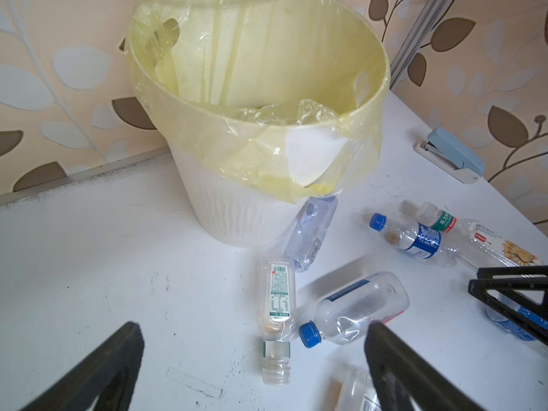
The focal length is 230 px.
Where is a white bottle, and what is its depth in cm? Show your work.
Position in the image: (277, 291)
Opposite edges: (257, 322), (295, 321)
Size in the image = √((295 − 257)² + (322 − 321)²) = 38 px
Real size ≈ 5.5 cm
Distance from the camera = focal length × real size / size in the image = 230 × 5.5 / 38 = 33.3 cm
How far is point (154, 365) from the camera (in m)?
0.338
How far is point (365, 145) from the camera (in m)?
0.245
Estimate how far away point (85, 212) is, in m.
0.437
